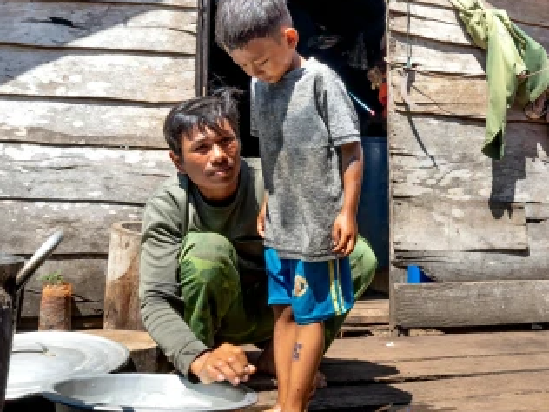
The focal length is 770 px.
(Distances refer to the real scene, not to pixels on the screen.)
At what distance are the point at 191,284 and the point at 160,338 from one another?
238 millimetres

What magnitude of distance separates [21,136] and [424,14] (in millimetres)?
2912

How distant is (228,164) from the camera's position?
290 cm

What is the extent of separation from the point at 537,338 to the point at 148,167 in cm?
282

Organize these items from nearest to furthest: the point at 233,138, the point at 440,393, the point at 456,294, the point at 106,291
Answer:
1. the point at 233,138
2. the point at 440,393
3. the point at 106,291
4. the point at 456,294

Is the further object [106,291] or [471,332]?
[471,332]

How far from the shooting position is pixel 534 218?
5.68 metres

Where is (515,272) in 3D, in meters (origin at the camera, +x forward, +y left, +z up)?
(5.60, -1.77, -0.48)

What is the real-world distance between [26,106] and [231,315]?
7.27 feet

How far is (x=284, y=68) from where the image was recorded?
276cm

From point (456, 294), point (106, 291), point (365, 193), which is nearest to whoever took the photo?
point (106, 291)

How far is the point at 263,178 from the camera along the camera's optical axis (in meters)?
2.98

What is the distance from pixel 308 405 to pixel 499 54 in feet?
10.7

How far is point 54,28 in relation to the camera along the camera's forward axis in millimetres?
4719

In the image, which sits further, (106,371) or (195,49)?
(195,49)

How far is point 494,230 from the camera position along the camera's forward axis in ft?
18.2

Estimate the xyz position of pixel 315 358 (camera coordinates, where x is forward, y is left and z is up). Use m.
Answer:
(2.73, -0.15, -0.52)

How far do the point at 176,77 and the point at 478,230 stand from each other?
2.39 m

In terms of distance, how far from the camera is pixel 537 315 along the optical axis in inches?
221

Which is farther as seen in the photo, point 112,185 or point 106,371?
point 112,185

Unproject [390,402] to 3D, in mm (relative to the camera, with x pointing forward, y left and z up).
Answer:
(3303, -491, -816)

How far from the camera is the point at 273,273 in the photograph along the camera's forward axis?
2837 millimetres

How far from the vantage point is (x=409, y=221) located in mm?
5339
